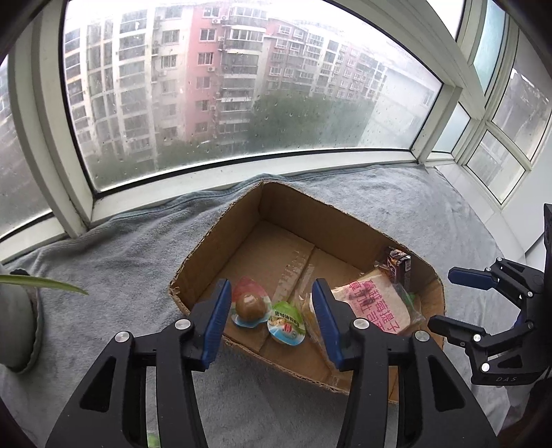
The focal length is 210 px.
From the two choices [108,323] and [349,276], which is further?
[349,276]

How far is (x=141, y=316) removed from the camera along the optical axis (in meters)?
0.17

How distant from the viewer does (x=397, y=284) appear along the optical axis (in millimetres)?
198

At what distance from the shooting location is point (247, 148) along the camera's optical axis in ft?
1.03

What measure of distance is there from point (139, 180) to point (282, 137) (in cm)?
23.5

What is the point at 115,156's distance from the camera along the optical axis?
0.685 ft

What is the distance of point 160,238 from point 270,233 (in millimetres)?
136

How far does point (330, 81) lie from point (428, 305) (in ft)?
1.18

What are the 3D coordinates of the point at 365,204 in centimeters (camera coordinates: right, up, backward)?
(16.7, 4.5, -35.0)

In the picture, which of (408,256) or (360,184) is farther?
(360,184)

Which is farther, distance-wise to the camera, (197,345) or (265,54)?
(265,54)

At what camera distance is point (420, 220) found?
1.190ft

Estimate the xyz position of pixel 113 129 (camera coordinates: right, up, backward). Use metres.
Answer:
(-0.191, 0.120, -0.182)

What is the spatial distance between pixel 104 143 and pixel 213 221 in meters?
0.18

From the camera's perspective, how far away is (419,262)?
0.21 meters

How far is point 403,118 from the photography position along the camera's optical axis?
0.43 meters

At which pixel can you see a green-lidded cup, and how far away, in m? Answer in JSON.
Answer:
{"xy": [286, 322], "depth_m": 0.178}

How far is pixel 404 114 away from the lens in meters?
0.42

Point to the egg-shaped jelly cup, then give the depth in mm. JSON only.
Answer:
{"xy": [250, 307], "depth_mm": 178}

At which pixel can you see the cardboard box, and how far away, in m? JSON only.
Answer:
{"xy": [221, 238], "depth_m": 0.200}
